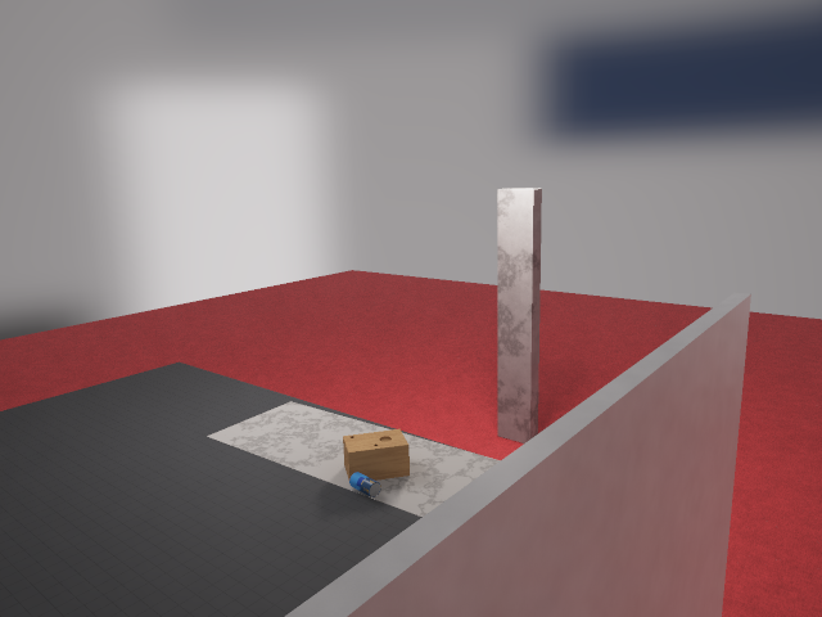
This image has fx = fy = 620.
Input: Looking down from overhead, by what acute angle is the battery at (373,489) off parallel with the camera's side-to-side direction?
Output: About 46 deg.
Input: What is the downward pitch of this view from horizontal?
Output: About 12 deg.
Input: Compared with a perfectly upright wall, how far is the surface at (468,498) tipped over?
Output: About 90 deg.
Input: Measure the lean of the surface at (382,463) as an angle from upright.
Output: About 0 deg.
